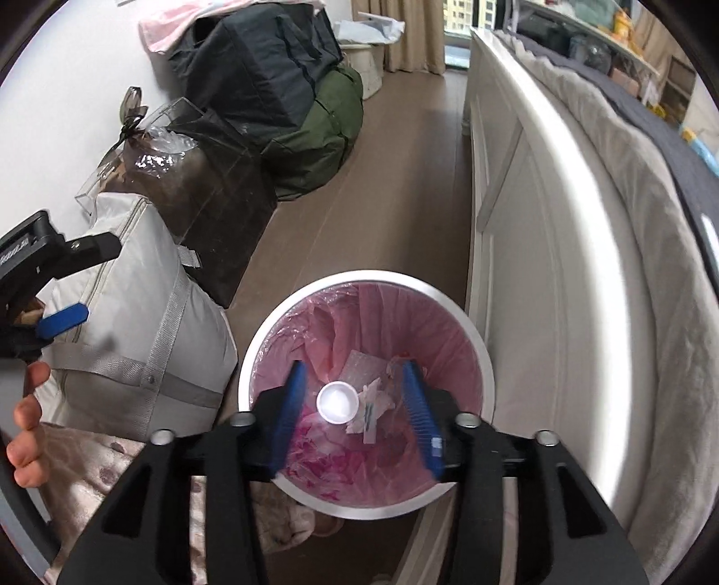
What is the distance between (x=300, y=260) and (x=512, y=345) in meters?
0.545

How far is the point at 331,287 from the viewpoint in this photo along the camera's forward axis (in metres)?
0.313

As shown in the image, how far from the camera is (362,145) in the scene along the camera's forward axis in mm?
896

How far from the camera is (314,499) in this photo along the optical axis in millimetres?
208

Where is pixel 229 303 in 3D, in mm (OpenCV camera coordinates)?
(-304, 4, 629)

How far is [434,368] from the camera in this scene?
354 mm

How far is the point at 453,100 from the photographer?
1.095m

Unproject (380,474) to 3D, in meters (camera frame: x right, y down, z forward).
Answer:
(0.031, 0.205, 0.283)

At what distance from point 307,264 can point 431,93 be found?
4.132 feet

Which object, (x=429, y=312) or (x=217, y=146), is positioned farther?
(x=217, y=146)

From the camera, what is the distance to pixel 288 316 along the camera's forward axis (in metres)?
0.303

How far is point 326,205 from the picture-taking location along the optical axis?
29.76 inches

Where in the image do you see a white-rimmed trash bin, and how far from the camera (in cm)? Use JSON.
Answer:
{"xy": [454, 311], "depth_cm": 28.2}

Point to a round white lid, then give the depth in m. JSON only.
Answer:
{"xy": [337, 402], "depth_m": 0.426}

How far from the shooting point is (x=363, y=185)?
0.788 meters

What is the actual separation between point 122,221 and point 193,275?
0.176m

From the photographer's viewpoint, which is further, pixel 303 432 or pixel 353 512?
pixel 303 432

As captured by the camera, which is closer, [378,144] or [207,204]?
[207,204]

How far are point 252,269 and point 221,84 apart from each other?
471mm
